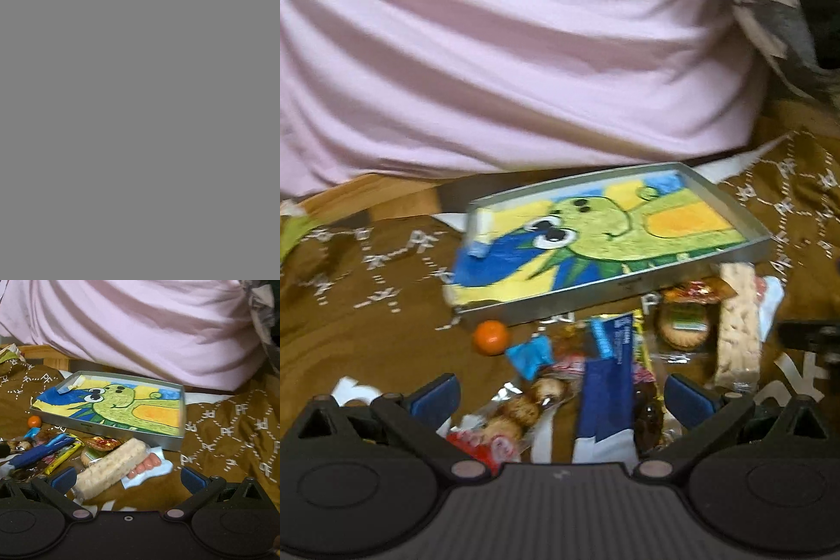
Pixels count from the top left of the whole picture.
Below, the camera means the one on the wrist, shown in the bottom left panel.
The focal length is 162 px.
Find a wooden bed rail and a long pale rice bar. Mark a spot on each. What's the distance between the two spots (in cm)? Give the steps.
Wooden bed rail: pixel (49, 354), depth ~ 51.3 cm
Long pale rice bar: pixel (111, 465), depth ~ 22.3 cm
Offset in the image plane ~ 43.6 cm
Depth offset = 51.3 - 22.3 = 29.0 cm
Distance = sqrt(offset in the image plane**2 + depth offset**2) = sqrt(43.6**2 + 29.0**2) = 52.4 cm
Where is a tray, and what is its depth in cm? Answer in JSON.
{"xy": [124, 433], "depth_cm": 29.1}
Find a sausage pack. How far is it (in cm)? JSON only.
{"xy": [146, 467], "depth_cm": 25.7}
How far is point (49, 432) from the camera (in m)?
0.295
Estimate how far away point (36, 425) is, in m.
0.320
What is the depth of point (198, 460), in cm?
27.2
